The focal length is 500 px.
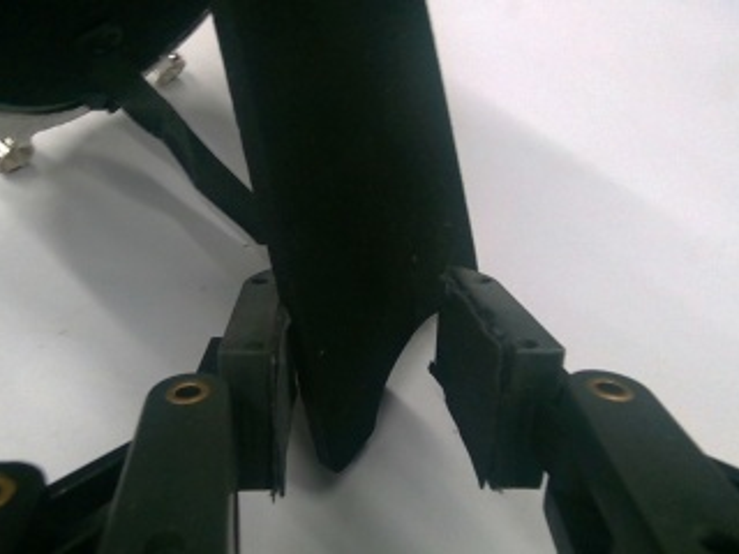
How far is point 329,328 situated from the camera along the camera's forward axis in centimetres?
8.7

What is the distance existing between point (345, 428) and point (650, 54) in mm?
231

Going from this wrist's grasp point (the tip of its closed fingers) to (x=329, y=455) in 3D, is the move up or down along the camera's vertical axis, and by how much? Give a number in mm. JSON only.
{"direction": "down", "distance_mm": 30}

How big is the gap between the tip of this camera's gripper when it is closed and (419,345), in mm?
16

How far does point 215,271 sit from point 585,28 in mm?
207

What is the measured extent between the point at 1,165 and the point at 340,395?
0.117 m

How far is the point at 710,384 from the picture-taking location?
0.147 meters

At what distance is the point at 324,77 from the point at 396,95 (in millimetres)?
18

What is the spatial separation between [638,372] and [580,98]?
11.6 cm

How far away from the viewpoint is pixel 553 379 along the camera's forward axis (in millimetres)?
73

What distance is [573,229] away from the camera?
0.546 ft

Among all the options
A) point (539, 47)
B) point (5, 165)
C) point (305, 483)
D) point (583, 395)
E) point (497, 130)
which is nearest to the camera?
point (583, 395)

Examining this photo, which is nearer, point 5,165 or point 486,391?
point 486,391

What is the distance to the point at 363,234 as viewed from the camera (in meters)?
0.093

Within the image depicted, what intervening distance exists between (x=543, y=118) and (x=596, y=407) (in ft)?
0.503

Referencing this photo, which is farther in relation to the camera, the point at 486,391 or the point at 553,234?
the point at 553,234

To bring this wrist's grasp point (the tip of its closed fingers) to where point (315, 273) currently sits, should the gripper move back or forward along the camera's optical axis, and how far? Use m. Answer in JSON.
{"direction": "back", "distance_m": 0.027}

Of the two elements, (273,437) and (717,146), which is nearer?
(273,437)

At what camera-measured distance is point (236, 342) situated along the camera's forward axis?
0.234ft

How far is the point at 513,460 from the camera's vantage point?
2.98 inches

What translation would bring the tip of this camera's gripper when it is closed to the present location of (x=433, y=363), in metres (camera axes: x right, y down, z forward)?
(0.016, 0.013, 0.001)

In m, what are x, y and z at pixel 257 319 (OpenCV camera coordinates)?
(-0.018, 0.007, 0.078)

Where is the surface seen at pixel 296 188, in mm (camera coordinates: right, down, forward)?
(-12, -15, 83)

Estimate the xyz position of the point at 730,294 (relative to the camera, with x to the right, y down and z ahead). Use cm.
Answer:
(11.2, 0.5, 16.7)

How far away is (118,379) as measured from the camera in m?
0.109

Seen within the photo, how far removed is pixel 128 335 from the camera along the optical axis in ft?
0.376

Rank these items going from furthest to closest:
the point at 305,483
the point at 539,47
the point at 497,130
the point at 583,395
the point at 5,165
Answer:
1. the point at 539,47
2. the point at 497,130
3. the point at 5,165
4. the point at 305,483
5. the point at 583,395
